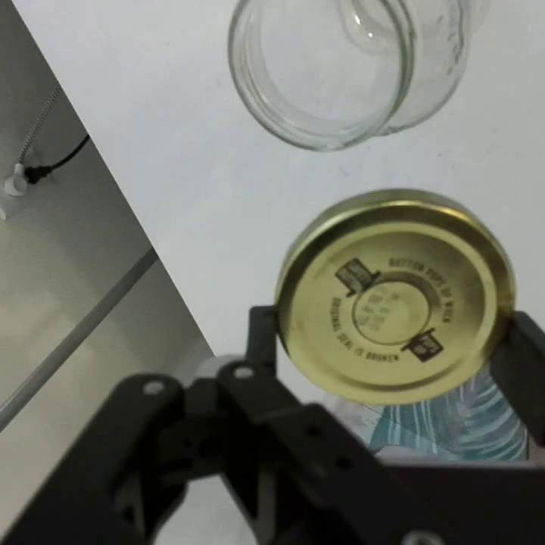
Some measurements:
Quick check: width of the flat gold disc? (Unit: inches)

2.6 inches

how far away is the flat gold disc from the camera in this shot
(Unit: inches)

6.0 inches

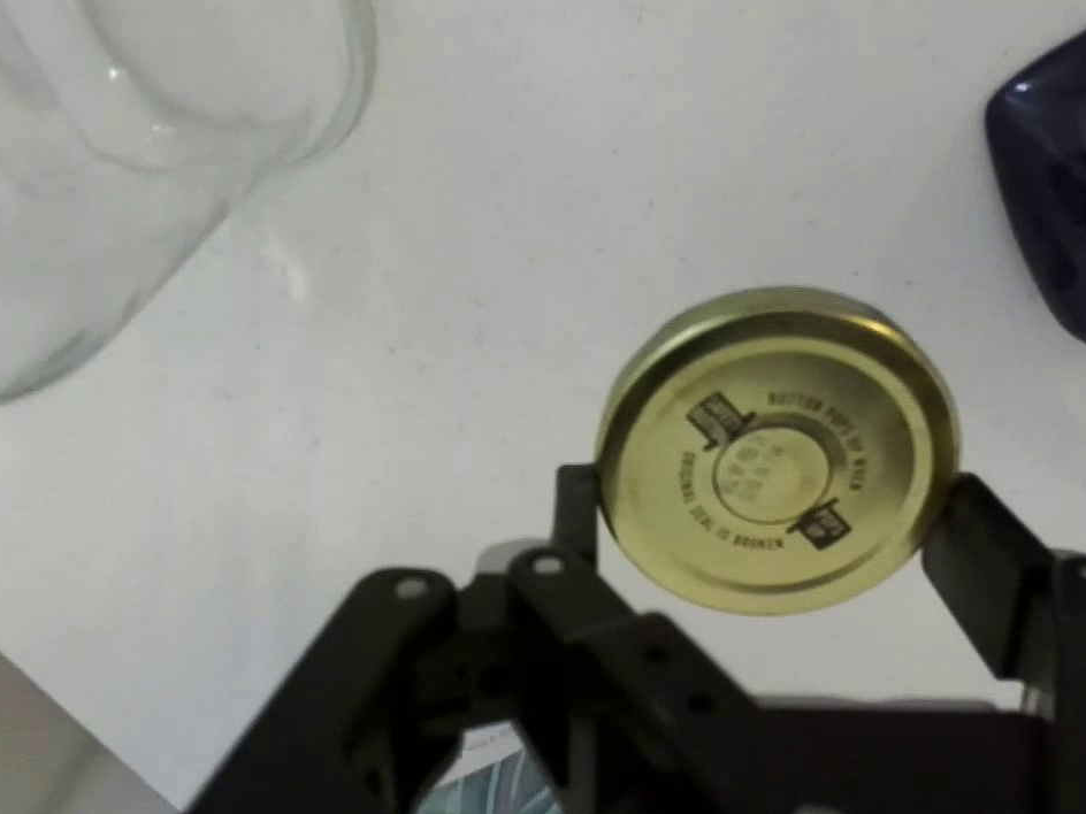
Quick check: width of the gold lid? (Unit: inches)

2.5 inches

how far away is the gold lid from the camera in this shot
(Unit: inches)

6.0 inches

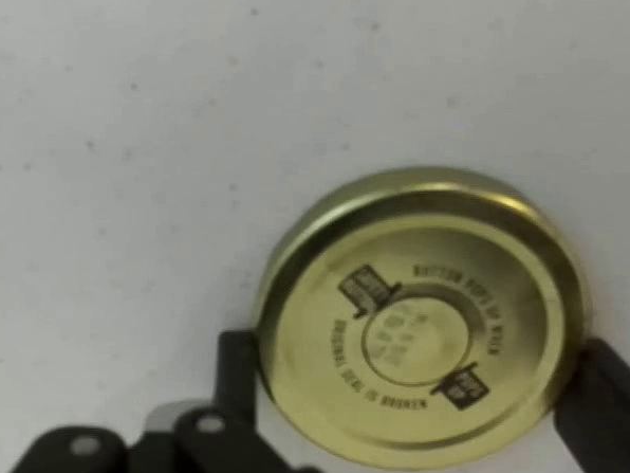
Quick check: width of the lid? (Unit: inches)

2.5 inches

how far away is the lid from the camera in this shot
(Unit: inches)

6.0 inches

